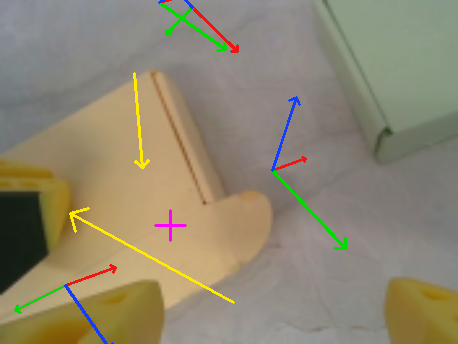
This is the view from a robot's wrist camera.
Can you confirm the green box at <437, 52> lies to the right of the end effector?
yes

